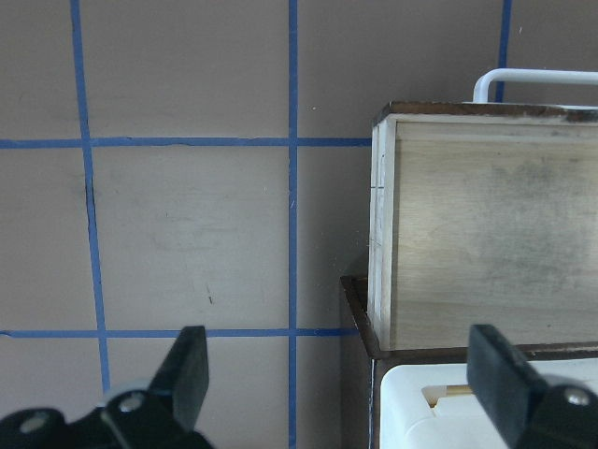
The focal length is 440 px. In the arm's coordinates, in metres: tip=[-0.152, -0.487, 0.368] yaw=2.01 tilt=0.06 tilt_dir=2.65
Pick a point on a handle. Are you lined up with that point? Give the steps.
Handle: at (524, 75)
Spot straight below the gripper: (309, 202)
Error right in the picture ≈ 0.178 m
Error up in the picture ≈ 0.122 m
Picture right, in the arm's axes = (cos(yaw), sin(yaw)) = (cos(2.01), sin(2.01)) = (-0.425, 0.905)
Picture up, in the arm's axes = (-sin(yaw), cos(yaw)) = (-0.905, -0.425)
Move = error right × picture right + error up × picture up = 0.178 × (-0.425, 0.905) + 0.122 × (-0.905, -0.425) = (-0.186, 0.109) m
New position = tip + move = (-0.152, -0.487) + (-0.186, 0.109) = (-0.338, -0.378) m
Distance to move = √((-0.186)² + 0.109²) = 0.216 m
Lined up (within 0.02 m)? 0.216 ≥ 0.02, so no
